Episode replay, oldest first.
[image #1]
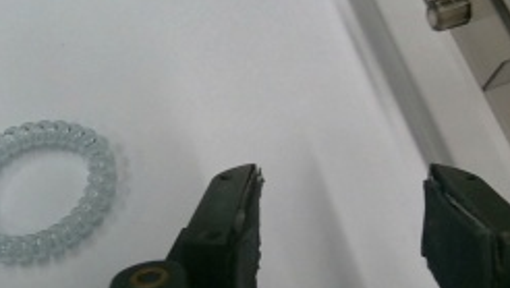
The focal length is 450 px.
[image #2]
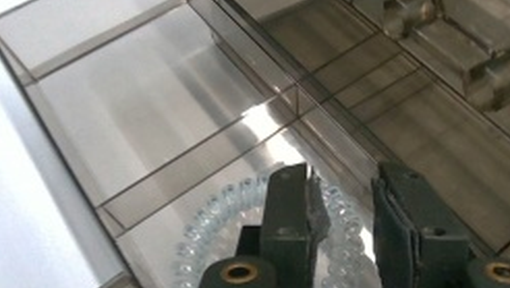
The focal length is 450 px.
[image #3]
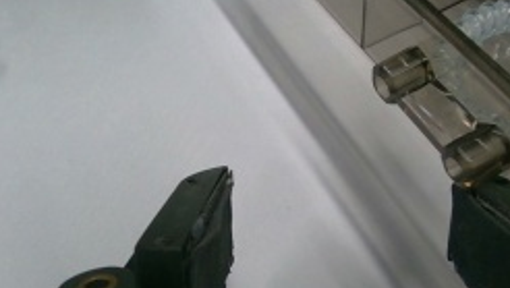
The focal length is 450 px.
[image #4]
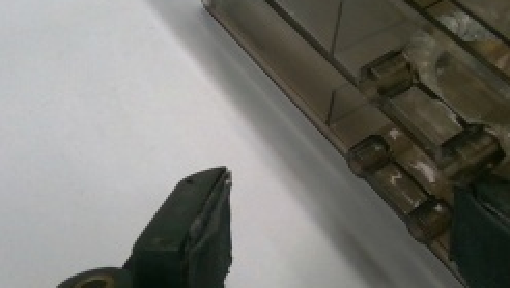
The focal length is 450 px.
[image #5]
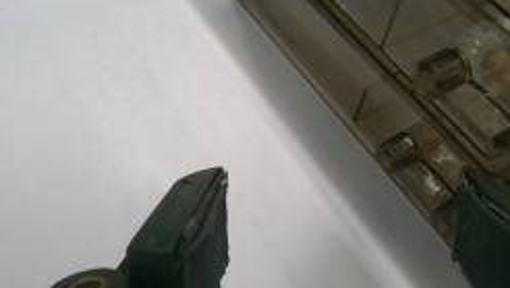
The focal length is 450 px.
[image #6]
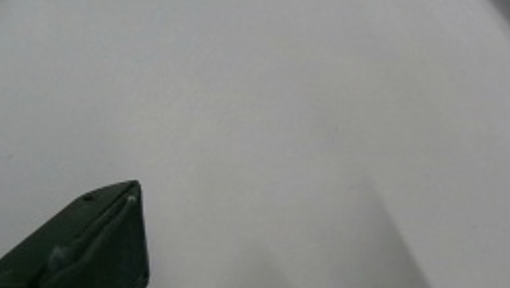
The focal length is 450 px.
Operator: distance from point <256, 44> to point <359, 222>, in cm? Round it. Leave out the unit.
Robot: 8
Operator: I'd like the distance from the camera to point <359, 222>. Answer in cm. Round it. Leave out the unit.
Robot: 14
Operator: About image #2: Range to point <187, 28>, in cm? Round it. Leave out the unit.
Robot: 23
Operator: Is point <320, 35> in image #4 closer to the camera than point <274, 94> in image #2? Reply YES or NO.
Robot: YES
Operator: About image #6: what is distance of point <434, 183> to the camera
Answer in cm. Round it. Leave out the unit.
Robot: 14
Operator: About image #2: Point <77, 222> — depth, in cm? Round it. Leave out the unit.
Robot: 17
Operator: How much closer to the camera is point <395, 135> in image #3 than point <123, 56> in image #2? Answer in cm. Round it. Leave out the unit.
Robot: 8
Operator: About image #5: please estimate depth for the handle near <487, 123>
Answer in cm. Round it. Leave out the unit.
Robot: 10
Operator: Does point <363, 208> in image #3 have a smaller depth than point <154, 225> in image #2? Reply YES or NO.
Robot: YES
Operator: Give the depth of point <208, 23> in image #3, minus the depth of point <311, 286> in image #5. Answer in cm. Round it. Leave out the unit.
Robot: 5
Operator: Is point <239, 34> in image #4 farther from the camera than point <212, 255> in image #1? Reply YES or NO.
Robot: YES
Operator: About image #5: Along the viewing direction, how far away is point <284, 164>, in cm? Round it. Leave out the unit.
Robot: 15
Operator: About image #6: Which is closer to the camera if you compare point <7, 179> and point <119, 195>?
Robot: point <119, 195>
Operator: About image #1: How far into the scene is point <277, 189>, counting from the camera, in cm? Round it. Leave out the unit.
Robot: 16
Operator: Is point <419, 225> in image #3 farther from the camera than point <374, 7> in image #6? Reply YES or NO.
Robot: NO
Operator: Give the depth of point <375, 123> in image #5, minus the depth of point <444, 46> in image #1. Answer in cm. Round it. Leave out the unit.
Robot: -4
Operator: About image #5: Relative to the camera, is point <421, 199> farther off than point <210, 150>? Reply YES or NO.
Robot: NO
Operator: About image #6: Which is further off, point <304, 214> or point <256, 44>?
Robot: point <256, 44>
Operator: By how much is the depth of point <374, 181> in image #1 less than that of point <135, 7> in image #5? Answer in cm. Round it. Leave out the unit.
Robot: 3
